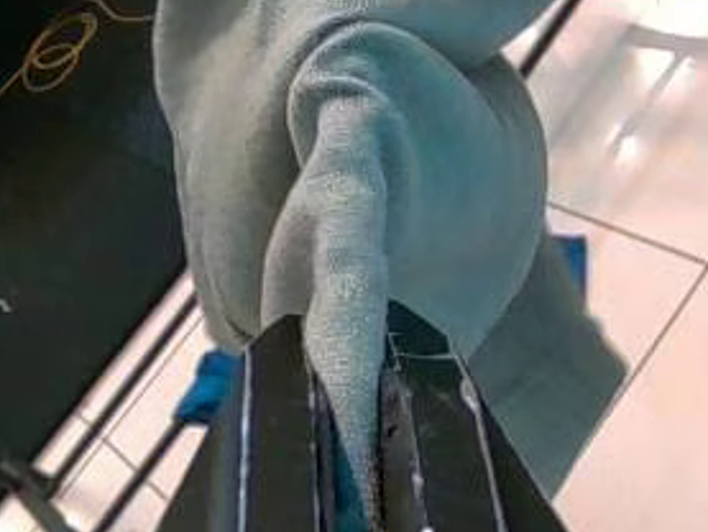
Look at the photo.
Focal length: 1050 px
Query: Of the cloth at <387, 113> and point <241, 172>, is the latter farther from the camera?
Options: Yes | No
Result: Yes
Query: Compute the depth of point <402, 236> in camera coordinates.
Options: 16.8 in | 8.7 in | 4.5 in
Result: 4.5 in
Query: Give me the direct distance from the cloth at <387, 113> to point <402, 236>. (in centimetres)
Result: 1.4 cm.
